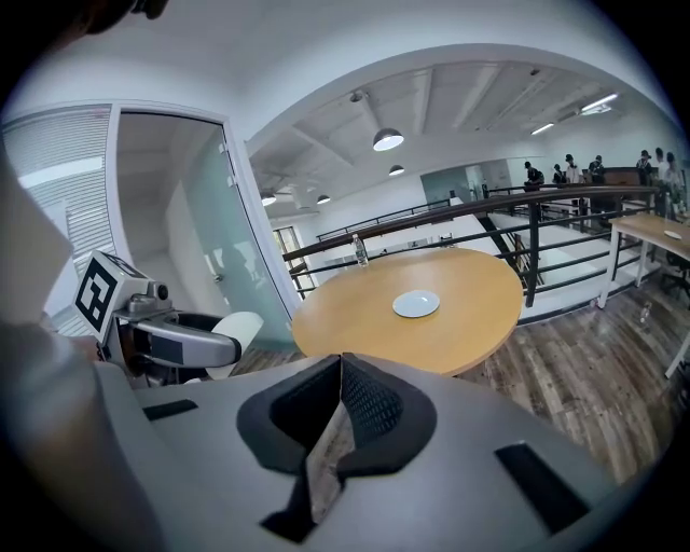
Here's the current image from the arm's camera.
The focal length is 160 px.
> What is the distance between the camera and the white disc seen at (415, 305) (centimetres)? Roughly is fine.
It's about 50 centimetres away.
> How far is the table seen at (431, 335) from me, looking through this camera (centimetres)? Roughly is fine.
I'd estimate 37 centimetres.
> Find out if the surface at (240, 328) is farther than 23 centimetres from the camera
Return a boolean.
False
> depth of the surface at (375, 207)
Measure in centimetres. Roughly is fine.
652 centimetres.
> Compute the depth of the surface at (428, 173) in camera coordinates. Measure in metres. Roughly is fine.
Depth: 5.58 metres.
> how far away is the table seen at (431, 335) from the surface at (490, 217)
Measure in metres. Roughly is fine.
Close to 7.20 metres.
